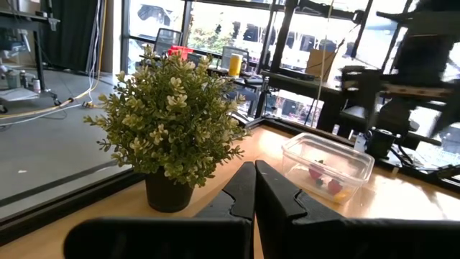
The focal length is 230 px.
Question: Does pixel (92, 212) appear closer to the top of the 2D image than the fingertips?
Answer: No.

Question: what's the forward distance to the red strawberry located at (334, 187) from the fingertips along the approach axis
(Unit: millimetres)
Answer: About 273 millimeters.

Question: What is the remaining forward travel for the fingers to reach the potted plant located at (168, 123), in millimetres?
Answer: About 139 millimeters.

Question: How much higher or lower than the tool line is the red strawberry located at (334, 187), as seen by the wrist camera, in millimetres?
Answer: Down by 188 millimeters.

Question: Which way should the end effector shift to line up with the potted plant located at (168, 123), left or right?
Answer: Left.

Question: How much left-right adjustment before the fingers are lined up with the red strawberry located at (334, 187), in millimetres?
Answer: Right by 179 millimeters.

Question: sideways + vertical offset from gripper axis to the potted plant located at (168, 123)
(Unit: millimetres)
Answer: Left by 78 millimeters; down by 20 millimeters.

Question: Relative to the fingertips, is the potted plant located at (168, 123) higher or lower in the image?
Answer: Higher.

